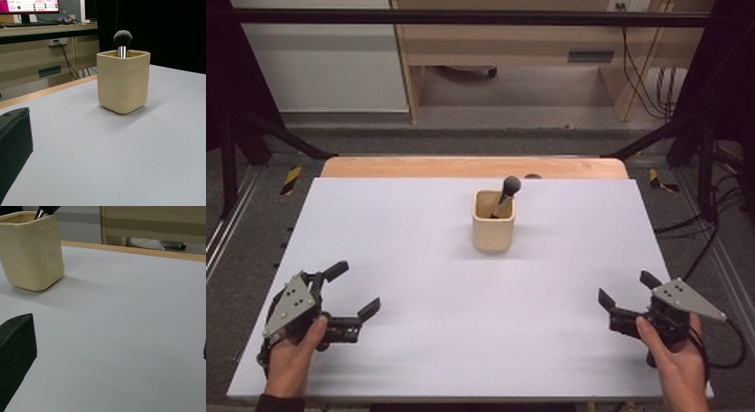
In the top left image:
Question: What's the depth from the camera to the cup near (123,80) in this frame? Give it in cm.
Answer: 32.5 cm

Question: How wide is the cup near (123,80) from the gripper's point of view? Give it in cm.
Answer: 9.7 cm

